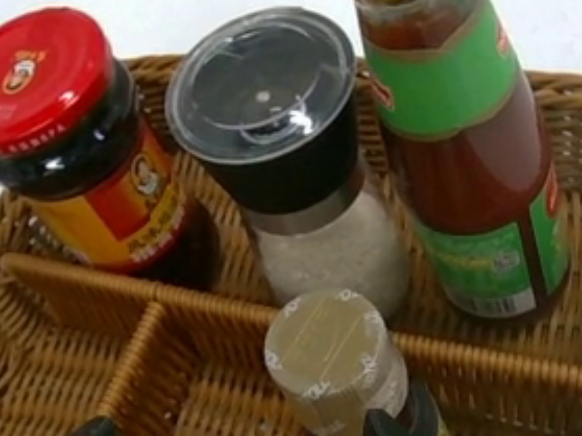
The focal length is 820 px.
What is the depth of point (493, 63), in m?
0.22
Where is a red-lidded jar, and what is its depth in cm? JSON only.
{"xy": [42, 99], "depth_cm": 28.3}
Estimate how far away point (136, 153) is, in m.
0.32
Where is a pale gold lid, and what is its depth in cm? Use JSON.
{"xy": [338, 370], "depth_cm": 17.9}
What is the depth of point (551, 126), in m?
0.33
